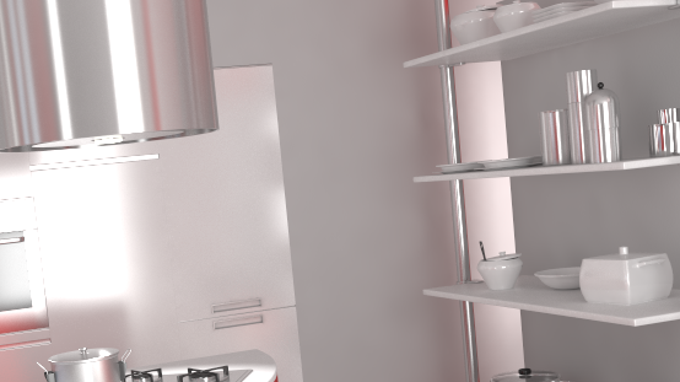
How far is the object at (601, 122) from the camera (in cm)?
374.8
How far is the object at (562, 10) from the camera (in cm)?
408.5
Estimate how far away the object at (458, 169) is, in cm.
475.8
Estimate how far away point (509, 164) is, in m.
4.385
